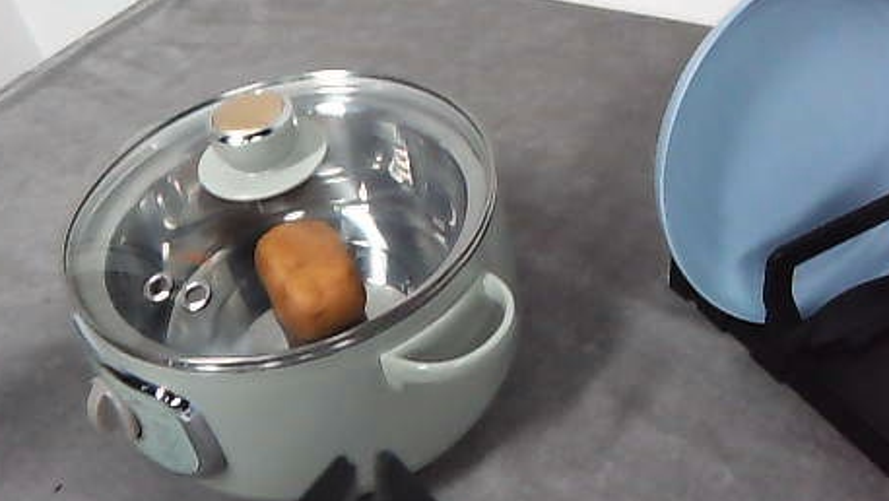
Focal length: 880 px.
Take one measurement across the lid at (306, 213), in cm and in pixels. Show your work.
Actual span ≈ 23.5 cm
Endpoints: (71, 283), (492, 159)
Span in the image = √((492 - 71)² + (283 - 159)²) = 439 px
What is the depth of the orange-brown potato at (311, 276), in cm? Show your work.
Actual span ≈ 5.0 cm
Endpoints: (271, 294), (351, 259)
Span in the image = √((351 - 271)² + (294 - 259)²) = 87 px
Distance = focal length · actual span / span in the image = 880 · 5.0 / 87 = 50.6 cm
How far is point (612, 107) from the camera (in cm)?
70.7
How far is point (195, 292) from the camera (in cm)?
54.1
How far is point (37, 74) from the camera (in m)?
0.946
